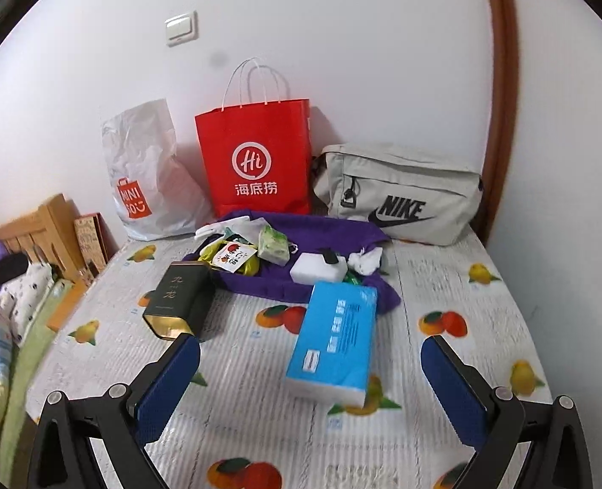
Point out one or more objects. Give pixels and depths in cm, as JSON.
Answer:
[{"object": "fruit-print white tablecloth", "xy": [433, 418], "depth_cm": 23.0}]

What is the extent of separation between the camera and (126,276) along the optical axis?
49.0 cm

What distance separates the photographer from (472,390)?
0.06 metres

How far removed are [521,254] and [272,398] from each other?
0.64 meters

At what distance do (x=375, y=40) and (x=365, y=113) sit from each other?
19.5 cm

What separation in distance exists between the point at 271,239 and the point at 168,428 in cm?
35.4

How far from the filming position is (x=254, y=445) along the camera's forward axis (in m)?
0.23

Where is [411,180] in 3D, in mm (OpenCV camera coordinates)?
(219, -130, 480)

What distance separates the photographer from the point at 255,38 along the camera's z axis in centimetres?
46.9

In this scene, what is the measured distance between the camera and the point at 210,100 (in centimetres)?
56.1

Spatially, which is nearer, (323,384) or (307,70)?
(323,384)

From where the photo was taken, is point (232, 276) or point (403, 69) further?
point (403, 69)

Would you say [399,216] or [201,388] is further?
[399,216]

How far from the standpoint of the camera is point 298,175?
54.4 cm

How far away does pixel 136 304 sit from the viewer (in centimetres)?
42.1

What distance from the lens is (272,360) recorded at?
32.6cm

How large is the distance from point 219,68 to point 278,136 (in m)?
0.27

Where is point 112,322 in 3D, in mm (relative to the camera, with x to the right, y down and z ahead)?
(-356, 139, 381)
